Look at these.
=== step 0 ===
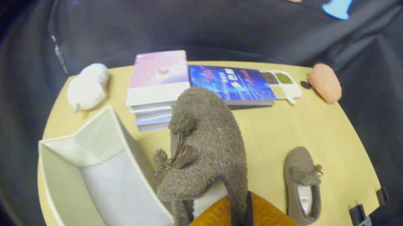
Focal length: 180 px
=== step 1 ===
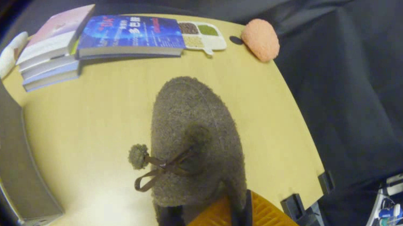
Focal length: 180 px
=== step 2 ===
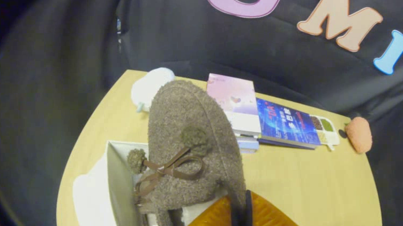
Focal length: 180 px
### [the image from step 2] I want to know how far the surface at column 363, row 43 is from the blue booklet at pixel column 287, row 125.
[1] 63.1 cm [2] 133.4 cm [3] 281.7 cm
1

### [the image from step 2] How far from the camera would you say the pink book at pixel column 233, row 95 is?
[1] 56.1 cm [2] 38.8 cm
1

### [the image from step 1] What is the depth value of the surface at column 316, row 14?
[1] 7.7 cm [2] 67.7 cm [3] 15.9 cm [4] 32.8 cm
2

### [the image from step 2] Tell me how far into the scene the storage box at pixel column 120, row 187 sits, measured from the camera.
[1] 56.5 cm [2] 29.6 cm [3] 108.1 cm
2

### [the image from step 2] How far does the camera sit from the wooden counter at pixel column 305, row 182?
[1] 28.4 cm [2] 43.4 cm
2

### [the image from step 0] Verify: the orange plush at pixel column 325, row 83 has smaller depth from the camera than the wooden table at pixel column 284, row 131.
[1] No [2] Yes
1

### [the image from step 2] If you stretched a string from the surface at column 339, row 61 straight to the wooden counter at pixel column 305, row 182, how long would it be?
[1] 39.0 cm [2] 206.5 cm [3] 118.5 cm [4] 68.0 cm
4

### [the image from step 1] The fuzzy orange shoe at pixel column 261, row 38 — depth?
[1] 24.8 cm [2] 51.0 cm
2

